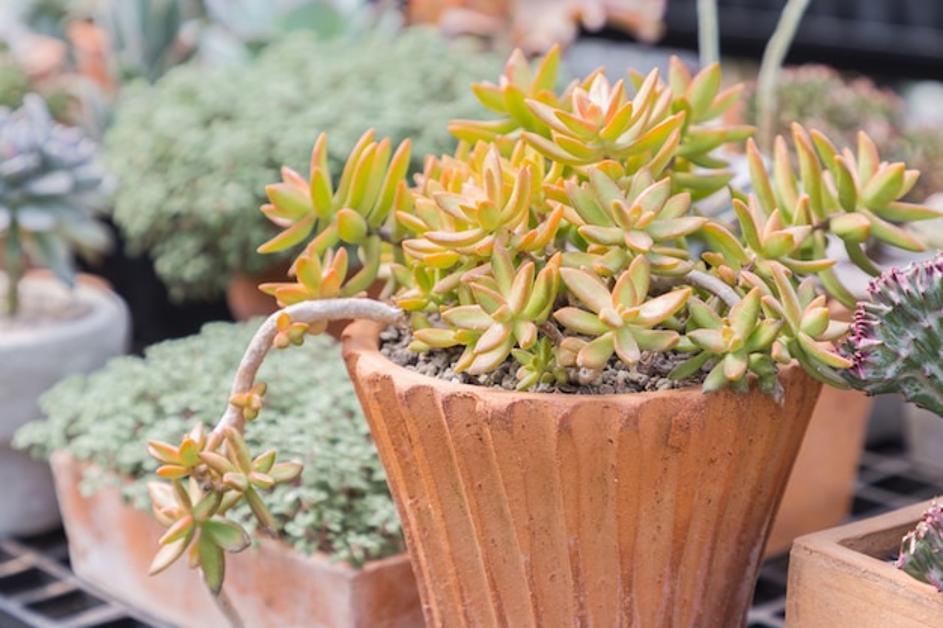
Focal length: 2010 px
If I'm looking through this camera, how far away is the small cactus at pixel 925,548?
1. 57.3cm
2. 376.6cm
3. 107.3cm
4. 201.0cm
1. 57.3cm
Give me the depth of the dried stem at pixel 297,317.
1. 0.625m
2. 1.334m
1. 0.625m
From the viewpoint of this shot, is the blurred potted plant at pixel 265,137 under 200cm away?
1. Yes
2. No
1. Yes
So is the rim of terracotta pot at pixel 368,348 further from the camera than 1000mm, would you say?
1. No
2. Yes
1. No
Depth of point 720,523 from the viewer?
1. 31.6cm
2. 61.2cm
2. 61.2cm
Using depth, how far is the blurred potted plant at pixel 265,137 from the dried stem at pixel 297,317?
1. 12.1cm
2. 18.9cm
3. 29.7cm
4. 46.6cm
3. 29.7cm
